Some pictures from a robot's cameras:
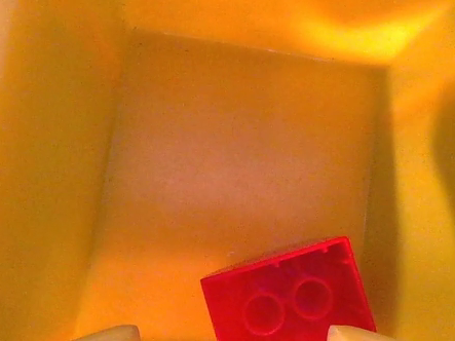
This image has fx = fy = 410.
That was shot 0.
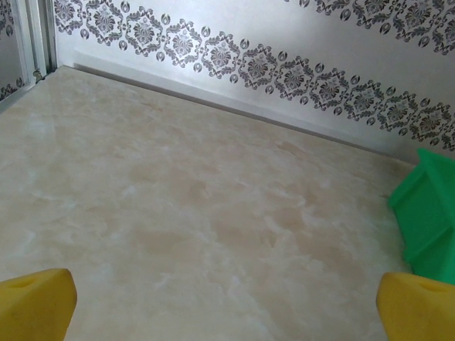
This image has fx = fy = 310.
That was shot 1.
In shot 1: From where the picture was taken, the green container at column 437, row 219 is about 318 millimetres away.
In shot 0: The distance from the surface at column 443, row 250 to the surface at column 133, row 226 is 98 millimetres.
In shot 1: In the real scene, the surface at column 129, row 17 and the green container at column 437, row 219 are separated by 475 millimetres, point to point.
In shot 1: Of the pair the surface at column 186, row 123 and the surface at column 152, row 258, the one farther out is the surface at column 186, row 123.
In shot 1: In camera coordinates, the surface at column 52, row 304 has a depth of 82 millimetres.
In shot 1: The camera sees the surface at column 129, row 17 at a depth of 444 millimetres.
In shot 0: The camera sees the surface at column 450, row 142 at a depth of 106 millimetres.
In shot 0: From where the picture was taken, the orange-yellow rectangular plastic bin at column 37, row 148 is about 90 millimetres away.
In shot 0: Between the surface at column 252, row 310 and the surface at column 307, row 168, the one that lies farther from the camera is the surface at column 307, row 168.
